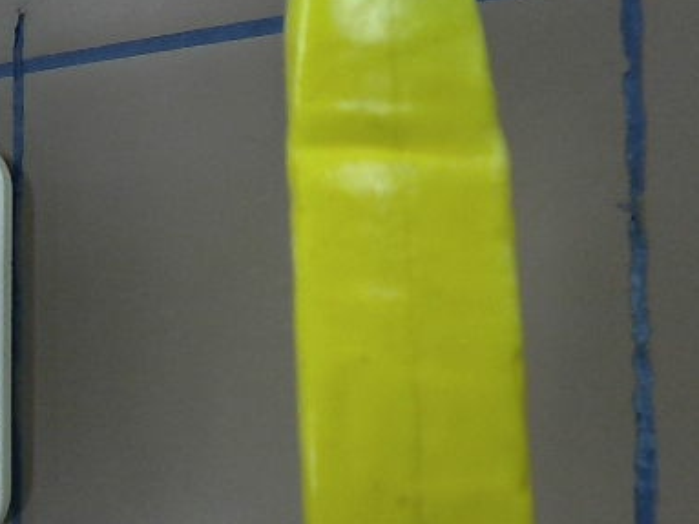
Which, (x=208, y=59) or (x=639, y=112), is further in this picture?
(x=208, y=59)

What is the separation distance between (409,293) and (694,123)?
290mm

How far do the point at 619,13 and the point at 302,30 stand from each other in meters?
0.295

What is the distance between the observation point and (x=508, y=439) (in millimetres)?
123

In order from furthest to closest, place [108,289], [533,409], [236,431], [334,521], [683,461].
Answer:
[108,289], [236,431], [533,409], [683,461], [334,521]

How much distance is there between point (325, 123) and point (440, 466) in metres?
0.053

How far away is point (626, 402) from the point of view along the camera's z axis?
1.262ft

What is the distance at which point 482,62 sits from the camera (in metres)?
0.128

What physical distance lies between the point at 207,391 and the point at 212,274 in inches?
2.67

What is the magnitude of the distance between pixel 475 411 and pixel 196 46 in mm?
417

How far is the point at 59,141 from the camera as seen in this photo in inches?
21.66

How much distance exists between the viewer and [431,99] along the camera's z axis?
0.125m

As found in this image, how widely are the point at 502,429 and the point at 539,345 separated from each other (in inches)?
11.32

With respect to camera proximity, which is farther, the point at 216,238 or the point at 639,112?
the point at 216,238

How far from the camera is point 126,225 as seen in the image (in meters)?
0.524

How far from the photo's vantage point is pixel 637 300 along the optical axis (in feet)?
1.249

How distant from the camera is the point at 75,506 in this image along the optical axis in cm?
54.6

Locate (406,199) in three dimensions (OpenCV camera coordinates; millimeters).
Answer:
(8, -9, 124)

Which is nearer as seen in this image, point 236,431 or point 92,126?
point 236,431

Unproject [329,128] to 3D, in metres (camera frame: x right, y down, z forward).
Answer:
(-0.003, -0.020, 0.126)

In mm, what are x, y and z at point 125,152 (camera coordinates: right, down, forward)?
(-141, -69, 524)

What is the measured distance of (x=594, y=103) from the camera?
387 mm

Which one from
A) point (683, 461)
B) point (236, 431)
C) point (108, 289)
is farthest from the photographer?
point (108, 289)
